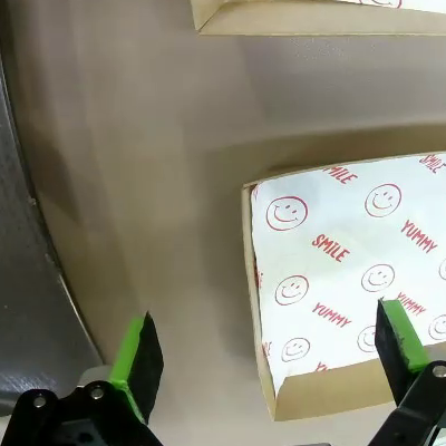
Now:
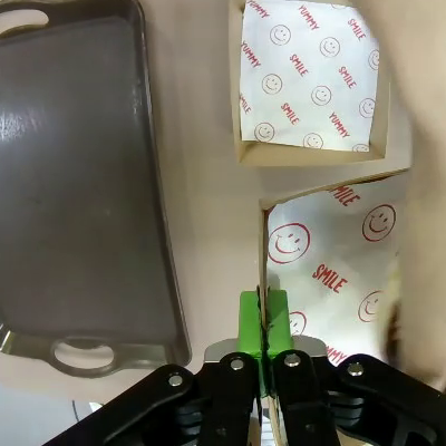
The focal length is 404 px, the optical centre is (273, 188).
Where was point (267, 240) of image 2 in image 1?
moved
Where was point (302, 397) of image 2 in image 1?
on the gripper
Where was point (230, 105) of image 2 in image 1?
out of view
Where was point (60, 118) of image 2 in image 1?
out of view
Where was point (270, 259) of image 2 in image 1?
moved
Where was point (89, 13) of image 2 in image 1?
out of view
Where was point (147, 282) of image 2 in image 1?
[45, 323]
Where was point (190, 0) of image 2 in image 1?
out of view
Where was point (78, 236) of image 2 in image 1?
out of view
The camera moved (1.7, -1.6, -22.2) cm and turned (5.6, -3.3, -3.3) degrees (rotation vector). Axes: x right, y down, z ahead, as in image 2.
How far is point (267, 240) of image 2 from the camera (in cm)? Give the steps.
In image 1: it moved, so can't triangulate
Estimated depth ≈ 14.1 cm
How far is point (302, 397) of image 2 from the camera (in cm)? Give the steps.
In image 1: it moves with the camera, so can't triangulate
Estimated depth ≈ 8.7 cm
